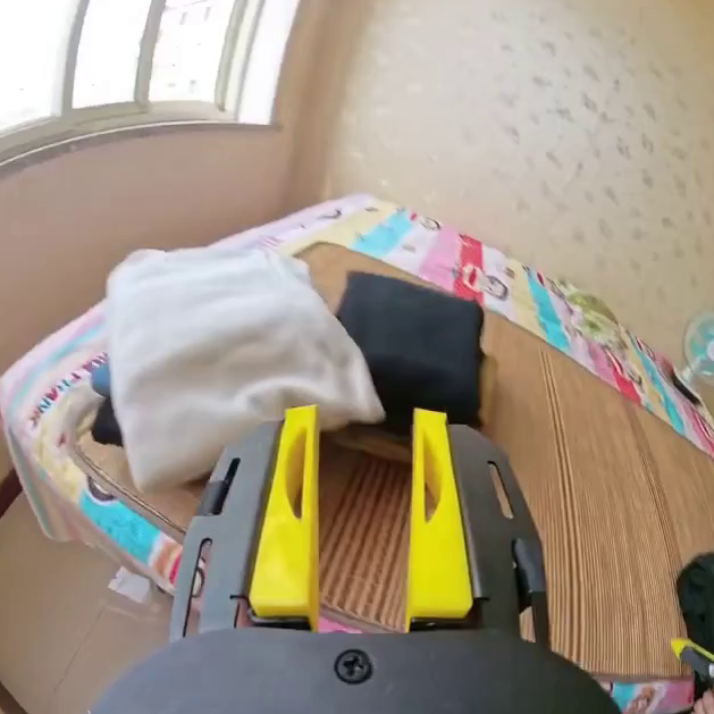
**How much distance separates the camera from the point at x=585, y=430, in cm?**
It's 57.2cm away.

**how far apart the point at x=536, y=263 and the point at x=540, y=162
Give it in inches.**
19.1in or so.

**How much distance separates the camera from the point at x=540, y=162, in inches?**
46.5in.

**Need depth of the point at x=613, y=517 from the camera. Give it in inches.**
About 16.1in from the camera.

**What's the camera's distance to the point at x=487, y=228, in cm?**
Close to 141.4cm.

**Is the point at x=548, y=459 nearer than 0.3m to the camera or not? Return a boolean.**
false

